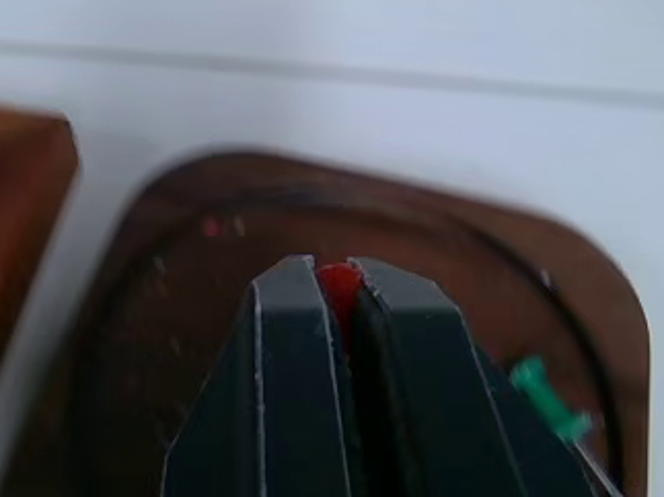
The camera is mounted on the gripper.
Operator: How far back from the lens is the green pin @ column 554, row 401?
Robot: 5.5 in
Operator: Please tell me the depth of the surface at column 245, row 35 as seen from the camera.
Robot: 7.9 in
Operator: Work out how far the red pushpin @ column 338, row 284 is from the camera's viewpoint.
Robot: 3.4 in
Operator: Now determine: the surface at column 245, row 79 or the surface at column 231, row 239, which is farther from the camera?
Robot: the surface at column 245, row 79
